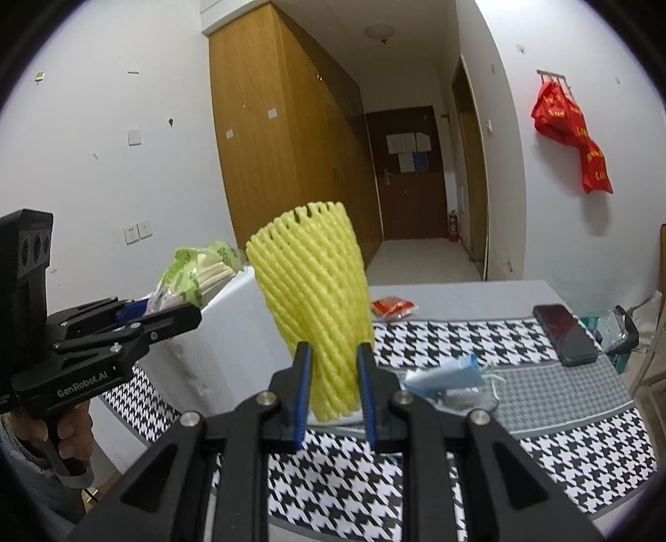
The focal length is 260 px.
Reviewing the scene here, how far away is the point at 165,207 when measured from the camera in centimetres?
117.2

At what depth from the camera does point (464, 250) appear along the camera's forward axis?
3.021 meters

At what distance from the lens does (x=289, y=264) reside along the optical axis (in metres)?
0.133

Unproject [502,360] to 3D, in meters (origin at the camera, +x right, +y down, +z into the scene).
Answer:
(0.241, 0.110, 0.294)

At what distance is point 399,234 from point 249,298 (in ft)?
12.586

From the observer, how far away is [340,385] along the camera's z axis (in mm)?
108

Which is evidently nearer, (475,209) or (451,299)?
(451,299)

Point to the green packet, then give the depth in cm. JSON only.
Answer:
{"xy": [196, 275], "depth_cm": 16.2}

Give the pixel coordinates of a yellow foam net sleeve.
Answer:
(316, 309)

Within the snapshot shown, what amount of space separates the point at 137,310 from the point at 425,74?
425.0cm

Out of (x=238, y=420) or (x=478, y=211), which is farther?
(x=478, y=211)

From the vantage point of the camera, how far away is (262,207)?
5.229ft

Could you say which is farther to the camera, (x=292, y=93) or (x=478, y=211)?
(x=478, y=211)

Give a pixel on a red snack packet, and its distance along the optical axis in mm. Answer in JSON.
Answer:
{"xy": [393, 309], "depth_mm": 450}

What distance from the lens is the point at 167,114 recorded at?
41.44 inches

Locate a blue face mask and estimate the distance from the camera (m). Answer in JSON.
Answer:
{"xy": [448, 375], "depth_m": 0.229}

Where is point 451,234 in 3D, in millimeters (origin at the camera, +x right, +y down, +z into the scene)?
(1713, -720, 3375)

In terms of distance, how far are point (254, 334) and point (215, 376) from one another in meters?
0.078

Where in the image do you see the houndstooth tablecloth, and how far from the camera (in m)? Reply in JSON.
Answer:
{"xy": [458, 334], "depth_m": 0.377}

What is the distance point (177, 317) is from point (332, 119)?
2.405 meters

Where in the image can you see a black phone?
(564, 334)

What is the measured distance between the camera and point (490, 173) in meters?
1.518

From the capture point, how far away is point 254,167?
149.3 centimetres
